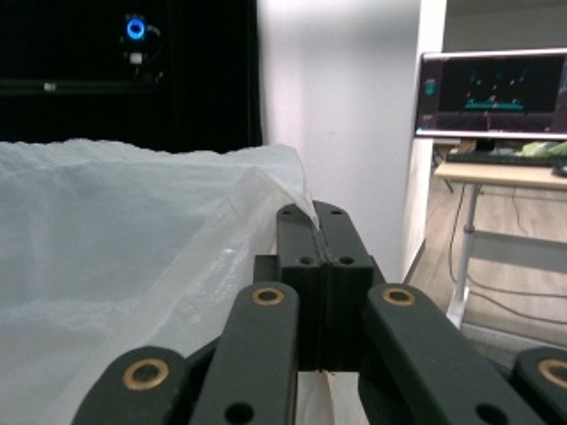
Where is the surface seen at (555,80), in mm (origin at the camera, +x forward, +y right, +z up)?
(1500, 1051, 512)

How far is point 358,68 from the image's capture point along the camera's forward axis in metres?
1.68

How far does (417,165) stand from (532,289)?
2.933 ft

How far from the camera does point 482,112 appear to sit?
63.44 inches

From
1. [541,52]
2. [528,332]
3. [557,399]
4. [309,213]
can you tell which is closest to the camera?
[557,399]

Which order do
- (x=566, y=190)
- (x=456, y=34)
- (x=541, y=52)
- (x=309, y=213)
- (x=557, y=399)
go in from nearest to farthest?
(x=557, y=399) → (x=309, y=213) → (x=566, y=190) → (x=541, y=52) → (x=456, y=34)

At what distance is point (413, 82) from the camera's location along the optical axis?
161.9 centimetres

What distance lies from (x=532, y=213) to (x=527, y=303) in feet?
4.81

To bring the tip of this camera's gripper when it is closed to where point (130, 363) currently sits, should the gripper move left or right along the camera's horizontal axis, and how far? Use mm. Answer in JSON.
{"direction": "left", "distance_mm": 29}

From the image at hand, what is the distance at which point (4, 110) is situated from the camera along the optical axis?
39.30 inches

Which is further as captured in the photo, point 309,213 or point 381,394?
point 309,213

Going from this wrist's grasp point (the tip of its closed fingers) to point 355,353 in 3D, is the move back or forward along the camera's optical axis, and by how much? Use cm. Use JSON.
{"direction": "back", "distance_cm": 3.1}

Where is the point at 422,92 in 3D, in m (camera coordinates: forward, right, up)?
(1.660, 0.596, 0.514)

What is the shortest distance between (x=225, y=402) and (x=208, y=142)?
1.55 m

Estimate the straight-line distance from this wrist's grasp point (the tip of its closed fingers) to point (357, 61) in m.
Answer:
1.72

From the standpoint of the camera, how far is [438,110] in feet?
5.45

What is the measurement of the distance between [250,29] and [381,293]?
4.753ft

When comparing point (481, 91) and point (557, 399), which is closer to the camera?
point (557, 399)

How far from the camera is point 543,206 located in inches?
127.70

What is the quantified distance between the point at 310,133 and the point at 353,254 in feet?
5.92

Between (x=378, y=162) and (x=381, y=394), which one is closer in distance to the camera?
(x=381, y=394)

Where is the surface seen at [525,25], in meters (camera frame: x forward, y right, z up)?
(3.341, 2.086, 1.616)

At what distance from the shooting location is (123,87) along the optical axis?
4.192ft

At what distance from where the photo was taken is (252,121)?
1.48m

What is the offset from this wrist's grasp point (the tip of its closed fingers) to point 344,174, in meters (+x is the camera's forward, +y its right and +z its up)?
(1.732, 0.283, 0.188)

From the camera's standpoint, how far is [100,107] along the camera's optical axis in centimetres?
124.8

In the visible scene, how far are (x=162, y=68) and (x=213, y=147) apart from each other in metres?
0.35
